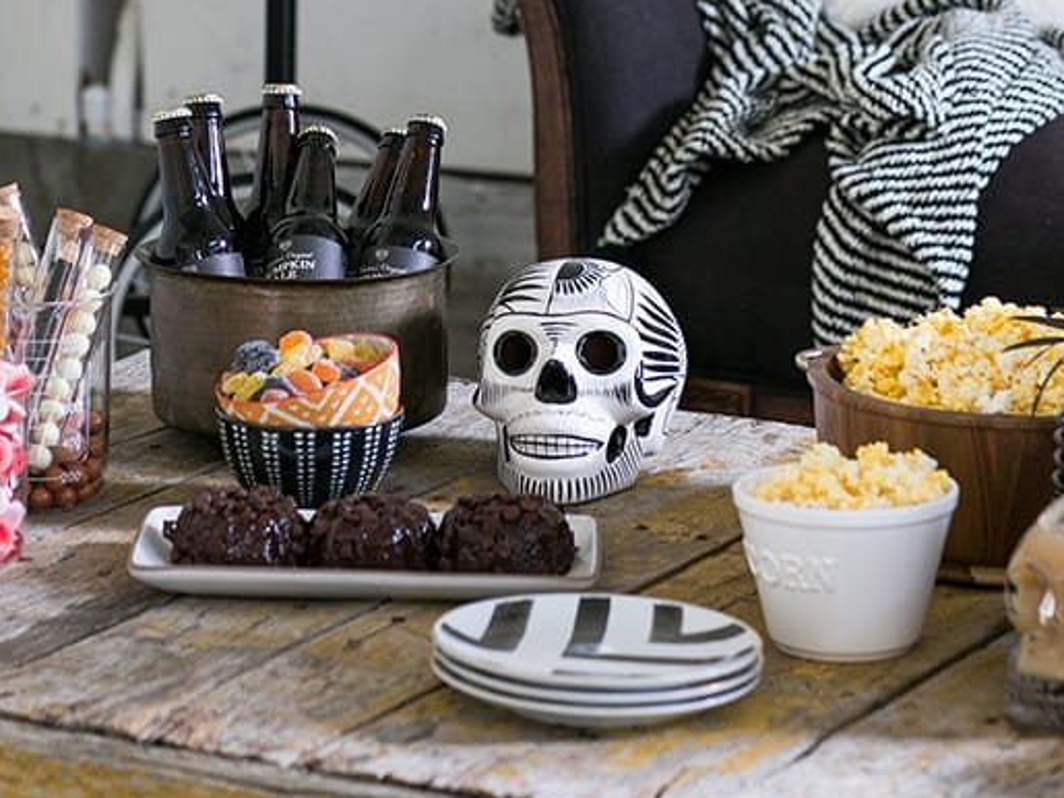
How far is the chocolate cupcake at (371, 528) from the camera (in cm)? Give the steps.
Endpoints: (309, 531), (435, 533)
Actual size ≈ 7.7 cm
Size in the image = √((435 - 309)² + (533 - 531)²) = 126 px
Focal length ≈ 4430 px
Distance = focal length · actual size / size in the image = 4430 · 7.7 / 126 = 270.7 cm
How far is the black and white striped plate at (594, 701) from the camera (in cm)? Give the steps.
Endpoints: (433, 672), (759, 684)
Actual size ≈ 18.0 cm
Size in the image = √((759 - 433)² + (684 - 672)²) = 326 px
Distance = focal length · actual size / size in the image = 4430 · 18.0 / 326 = 244.6 cm
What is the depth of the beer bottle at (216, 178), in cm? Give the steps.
Endpoints: (197, 95), (240, 244)
Actual size ≈ 10.7 cm
Size in the image = √((240 - 197)² + (244 - 95)²) = 155 px
Distance = focal length · actual size / size in the image = 4430 · 10.7 / 155 = 305.8 cm
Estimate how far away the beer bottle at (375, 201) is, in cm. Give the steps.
Endpoints: (404, 130), (351, 267)
Actual size ≈ 10.2 cm
Size in the image = √((404 - 351)² + (267 - 130)²) = 147 px
Distance = focal length · actual size / size in the image = 4430 · 10.2 / 147 = 307.4 cm
